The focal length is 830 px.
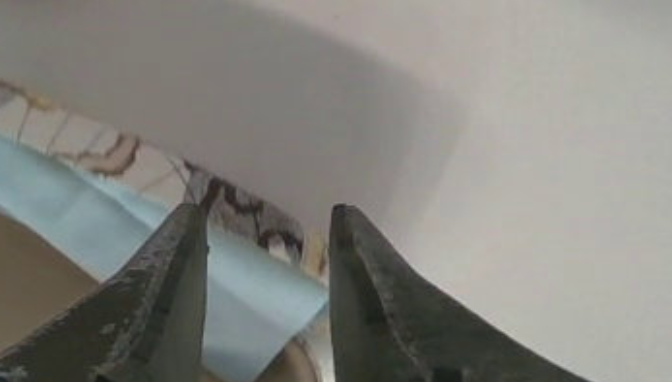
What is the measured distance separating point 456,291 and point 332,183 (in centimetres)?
4.6

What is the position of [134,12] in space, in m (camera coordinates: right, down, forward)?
(-0.061, -0.053, 0.242)

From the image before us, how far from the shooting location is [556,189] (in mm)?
228

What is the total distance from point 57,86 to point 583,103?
0.155 metres

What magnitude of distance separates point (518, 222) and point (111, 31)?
0.428ft

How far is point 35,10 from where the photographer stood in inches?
9.79

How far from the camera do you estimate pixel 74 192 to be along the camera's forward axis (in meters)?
0.229

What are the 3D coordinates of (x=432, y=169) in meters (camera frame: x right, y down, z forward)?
(0.026, -0.006, 0.233)

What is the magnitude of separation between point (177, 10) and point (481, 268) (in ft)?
0.374

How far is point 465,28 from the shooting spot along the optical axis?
224mm

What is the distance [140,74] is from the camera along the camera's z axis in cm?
24.6

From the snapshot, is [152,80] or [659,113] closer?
[659,113]

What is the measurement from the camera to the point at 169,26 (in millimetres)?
241

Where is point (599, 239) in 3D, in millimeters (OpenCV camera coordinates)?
(69, 12, 228)

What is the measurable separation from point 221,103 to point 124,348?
0.537 feet

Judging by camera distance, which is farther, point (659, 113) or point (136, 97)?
point (136, 97)

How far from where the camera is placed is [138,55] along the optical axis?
0.245m

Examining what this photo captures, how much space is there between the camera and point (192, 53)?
0.241 metres

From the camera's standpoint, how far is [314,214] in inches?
9.58
